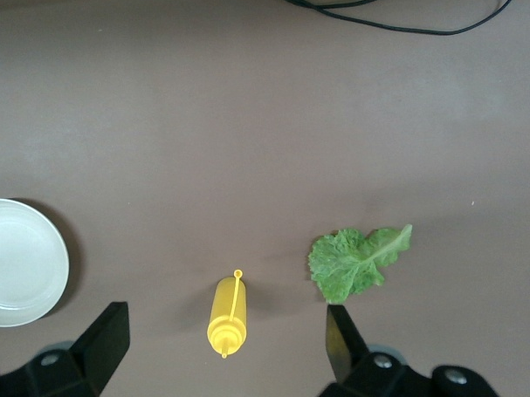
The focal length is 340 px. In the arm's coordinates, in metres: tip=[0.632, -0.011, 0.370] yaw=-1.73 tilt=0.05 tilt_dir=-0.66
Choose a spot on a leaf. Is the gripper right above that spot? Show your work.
Leaf: at (344, 259)
Where the gripper would land: (237, 210)
Offset right in the image ~ 0.167 m
Offset up in the image ~ -0.080 m
Image right, in the arm's axes = (cos(yaw), sin(yaw)) = (cos(-1.73), sin(-1.73)) = (-0.159, -0.987)
Image up, in the arm's axes = (-sin(yaw), cos(yaw)) = (0.987, -0.159)
Move = offset right * image right + offset up * image up = 0.167 * (-0.159, -0.987) + (-0.080) * (0.987, -0.159) = (-0.106, -0.152) m
Target = tip + move = (0.632, -0.011) + (-0.106, -0.152) = (0.526, -0.163) m
Length of the move = sqrt((-0.106)**2 + (-0.152)**2) = 0.185 m
Lined up (within 0.02 m)? 0.185 >= 0.02, so no
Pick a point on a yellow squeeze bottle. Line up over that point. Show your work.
Yellow squeeze bottle: at (228, 318)
Where the gripper would land: (237, 210)
Offset right in the image ~ -0.013 m
Offset up in the image ~ -0.116 m
Image right, in the arm's axes = (cos(yaw), sin(yaw)) = (cos(-1.73), sin(-1.73)) = (-0.159, -0.987)
Image up, in the arm's axes = (-sin(yaw), cos(yaw)) = (0.987, -0.159)
Move = offset right * image right + offset up * image up = -0.013 * (-0.159, -0.987) + (-0.116) * (0.987, -0.159) = (-0.112, 0.031) m
Target = tip + move = (0.632, -0.011) + (-0.112, 0.031) = (0.520, 0.020) m
Length of the move = sqrt((-0.112)**2 + 0.031**2) = 0.116 m
Lined up already (within 0.02 m)? 0.116 >= 0.02, so no
